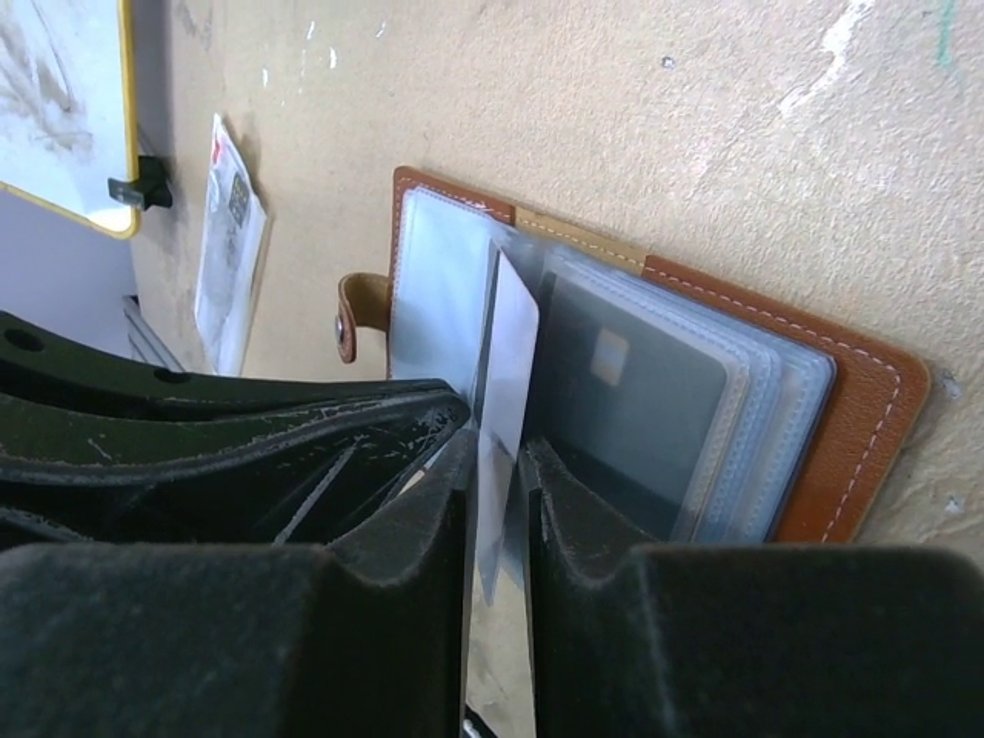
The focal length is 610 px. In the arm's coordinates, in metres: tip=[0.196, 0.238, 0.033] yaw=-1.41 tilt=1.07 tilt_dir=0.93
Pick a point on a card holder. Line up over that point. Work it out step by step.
Card holder: at (880, 388)
Spot straight below the gripper: (551, 427)
Offset right in the image ≈ 0.076 m
Offset up in the image ≈ 0.024 m
Image right, in the arm's axes = (cos(yaw), sin(yaw)) = (cos(-1.41), sin(-1.41)) = (0.160, -0.987)
Image up, in the arm's axes = (-sin(yaw), cos(yaw)) = (0.987, 0.160)
Move = offset right × image right + offset up × image up = 0.076 × (0.160, -0.987) + 0.024 × (0.987, 0.160) = (0.036, -0.071) m
Target = tip + move = (0.196, 0.238) + (0.036, -0.071) = (0.232, 0.167) m
Distance to move = √(0.036² + (-0.071)²) = 0.080 m
Lined up to begin with (within 0.02 m)? 0.080 ≥ 0.02, so no
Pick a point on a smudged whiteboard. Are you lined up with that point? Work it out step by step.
Smudged whiteboard: at (66, 49)
Spot straight below the gripper: (551, 427)
Offset right in the image ≈ -0.390 m
Offset up in the image ≈ 0.173 m
Image right, in the arm's axes = (cos(yaw), sin(yaw)) = (cos(-1.41), sin(-1.41)) = (0.160, -0.987)
Image up, in the arm's axes = (-sin(yaw), cos(yaw)) = (0.987, 0.160)
Move = offset right × image right + offset up × image up = -0.390 × (0.160, -0.987) + 0.173 × (0.987, 0.160) = (0.108, 0.413) m
Target = tip + move = (0.196, 0.238) + (0.108, 0.413) = (0.304, 0.651) m
Distance to move = √(0.108² + 0.413²) = 0.427 m
Lined up (within 0.02 m)? 0.427 ≥ 0.02, so no
